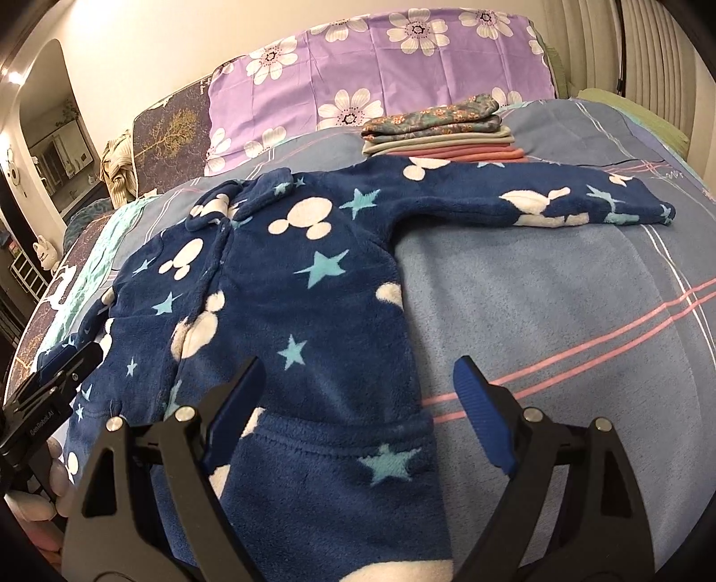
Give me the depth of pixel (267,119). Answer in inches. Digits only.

34.7

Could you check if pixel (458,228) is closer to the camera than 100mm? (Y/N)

N.

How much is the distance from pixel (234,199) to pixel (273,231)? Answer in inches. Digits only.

7.7

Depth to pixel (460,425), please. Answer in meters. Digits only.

0.141

